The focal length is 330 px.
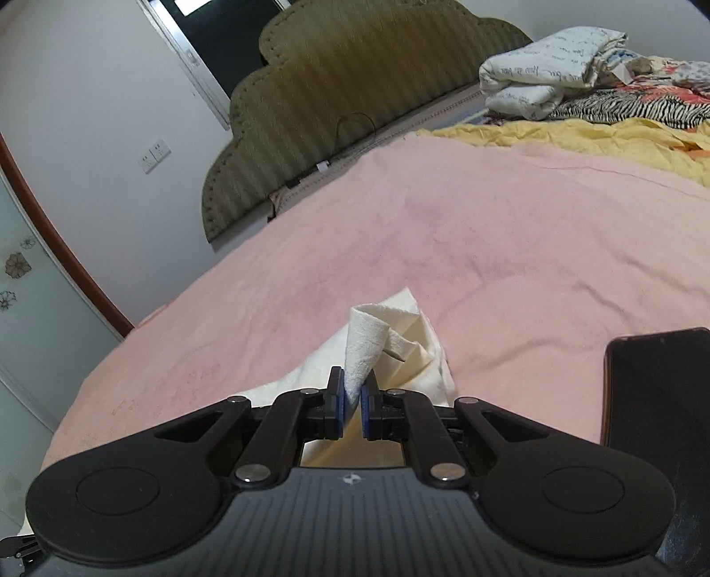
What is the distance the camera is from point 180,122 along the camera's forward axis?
4.008 ft

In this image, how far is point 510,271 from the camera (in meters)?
0.237

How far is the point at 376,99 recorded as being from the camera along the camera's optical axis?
1.284m

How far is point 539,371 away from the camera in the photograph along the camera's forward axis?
0.165m

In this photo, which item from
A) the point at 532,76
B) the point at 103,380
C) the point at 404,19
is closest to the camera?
the point at 532,76

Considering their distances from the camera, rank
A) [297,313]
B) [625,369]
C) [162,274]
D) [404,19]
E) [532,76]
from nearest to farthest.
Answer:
[625,369]
[297,313]
[532,76]
[404,19]
[162,274]

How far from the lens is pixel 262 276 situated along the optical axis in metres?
0.533

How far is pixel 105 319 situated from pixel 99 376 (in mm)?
1017

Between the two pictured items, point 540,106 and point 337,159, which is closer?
point 540,106

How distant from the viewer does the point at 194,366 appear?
0.427m

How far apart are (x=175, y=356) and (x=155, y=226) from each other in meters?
1.227

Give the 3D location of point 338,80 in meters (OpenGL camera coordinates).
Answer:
(-0.087, 0.957, -1.221)

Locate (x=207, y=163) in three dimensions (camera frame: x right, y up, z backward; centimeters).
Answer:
(-69.7, 62.7, -132.7)

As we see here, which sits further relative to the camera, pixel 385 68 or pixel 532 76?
pixel 385 68

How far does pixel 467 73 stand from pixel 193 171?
54.56 inches

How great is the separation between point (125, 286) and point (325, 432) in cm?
188.6

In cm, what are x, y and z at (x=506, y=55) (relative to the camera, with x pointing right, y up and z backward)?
(34.5, 56.6, -55.8)

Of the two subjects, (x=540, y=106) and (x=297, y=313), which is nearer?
(x=297, y=313)

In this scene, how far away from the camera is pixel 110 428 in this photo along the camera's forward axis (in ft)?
1.470

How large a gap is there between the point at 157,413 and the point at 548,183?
22.42 inches

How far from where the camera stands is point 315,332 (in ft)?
1.054

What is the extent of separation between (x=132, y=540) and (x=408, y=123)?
57.68 inches

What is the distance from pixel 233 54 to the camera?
115.9cm
